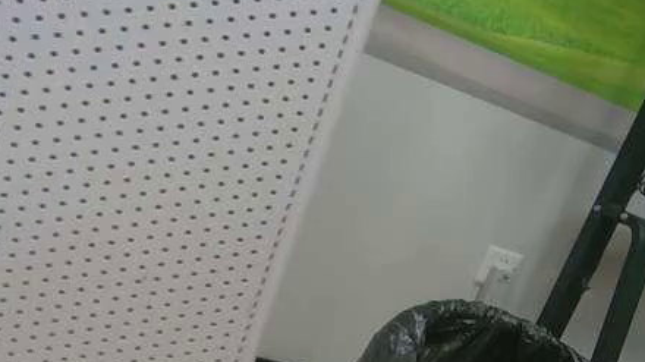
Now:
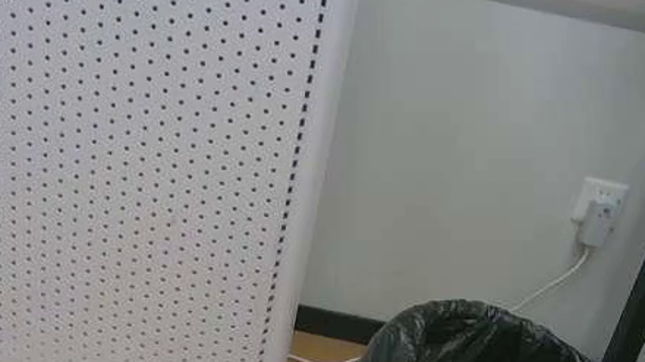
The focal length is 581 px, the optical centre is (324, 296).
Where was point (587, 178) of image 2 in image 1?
[490, 246]
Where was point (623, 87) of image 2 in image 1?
[526, 170]
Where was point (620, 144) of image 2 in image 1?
[520, 219]
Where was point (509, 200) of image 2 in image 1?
[423, 259]
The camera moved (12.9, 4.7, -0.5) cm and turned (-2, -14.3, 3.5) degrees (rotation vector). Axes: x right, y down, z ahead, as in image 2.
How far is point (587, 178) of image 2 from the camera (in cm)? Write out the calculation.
In image 1: (490, 246)
Lens distortion: small
With the camera's turn undone = (490, 246) rotated by (2, 14.3, -3.5) degrees = (659, 203)
Shift in x = 659 - 587 = 72 px
Pixels from centre = 659 - 324 = 335 px
Depth = (focal length * move right - pixels from centre * move ahead) / shift = (581 * 12.9 - 335 * (-0.5)) / 72 = (7494.9 - (-167.5)) / 72 = 7662.4 / 72 = 106.4 cm
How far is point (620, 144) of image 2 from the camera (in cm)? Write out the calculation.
In image 1: (520, 219)
Lens distortion: small
With the camera's turn undone = (520, 219) rotated by (2, 14.3, -3.5) degrees = (695, 169)
Shift in x = 695 - 620 = 75 px
Pixels from centre = 695 - 324 = 371 px
Depth = (focal length * move right - pixels from centre * move ahead) / shift = (581 * 12.9 - 371 * (-0.5)) / 75 = (7494.9 - (-185.5)) / 75 = 7680.4 / 75 = 102.4 cm
